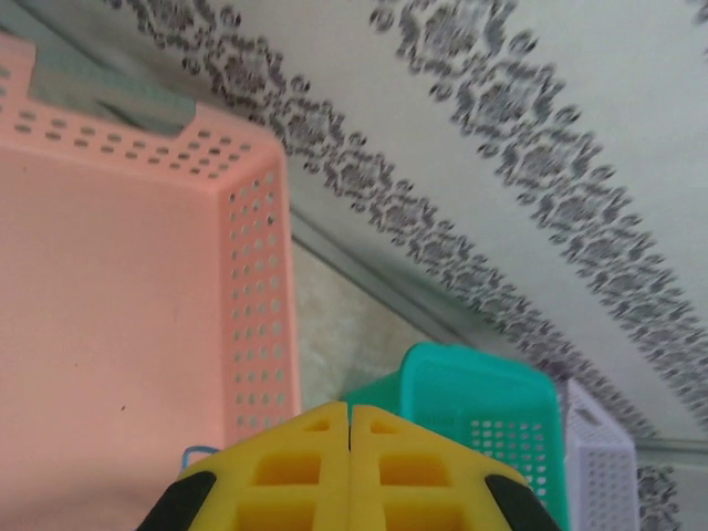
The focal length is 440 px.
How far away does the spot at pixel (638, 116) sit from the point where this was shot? roughly 264 millimetres
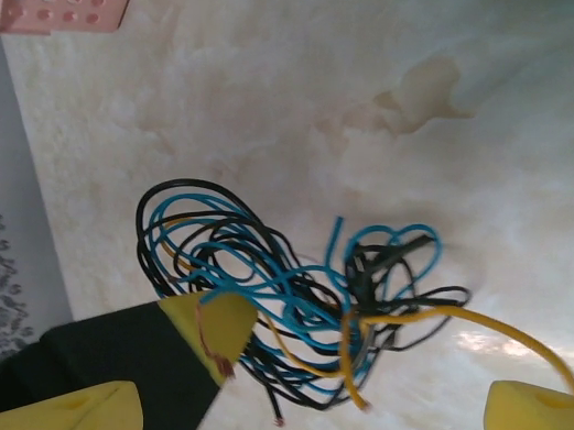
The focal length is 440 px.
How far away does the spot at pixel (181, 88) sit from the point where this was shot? roughly 297 millimetres
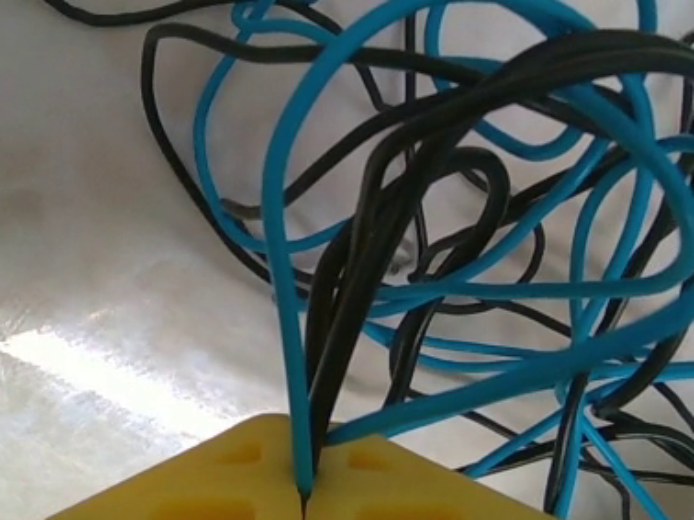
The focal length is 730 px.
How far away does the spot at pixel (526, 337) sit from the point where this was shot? roughly 155 millimetres
